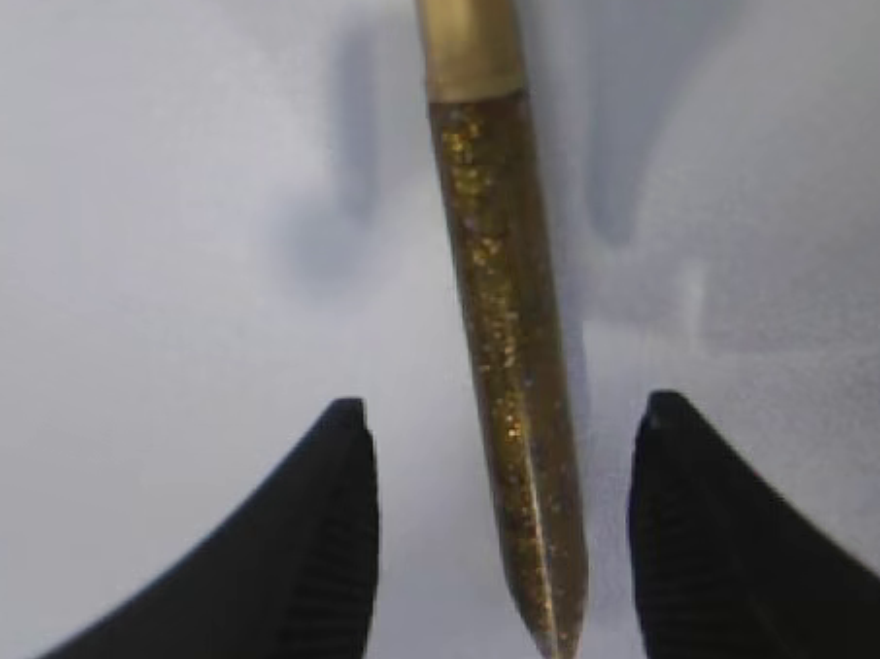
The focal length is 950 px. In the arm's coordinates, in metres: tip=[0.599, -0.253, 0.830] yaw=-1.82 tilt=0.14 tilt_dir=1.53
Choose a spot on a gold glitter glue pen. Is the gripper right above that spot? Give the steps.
Gold glitter glue pen: pixel (488, 278)
Going straight down, the gripper lands at: (516, 330)
Offset right in the image ≈ -0.004 m
Offset up in the image ≈ 0.008 m
Image right, in the arm's axes = (cos(yaw), sin(yaw)) = (cos(-1.82), sin(-1.82)) = (-0.247, -0.969)
Image up, in the arm's axes = (-sin(yaw), cos(yaw)) = (0.969, -0.247)
Move = offset right × image right + offset up × image up = -0.004 × (-0.247, -0.969) + 0.008 × (0.969, -0.247) = (0.009, 0.002) m
Target = tip + move = (0.599, -0.253) + (0.009, 0.002) = (0.608, -0.251) m
Distance to move = √(0.009² + 0.002²) = 0.009 m
Lined up (within 0.02 m)? 0.009 < 0.02, so yes
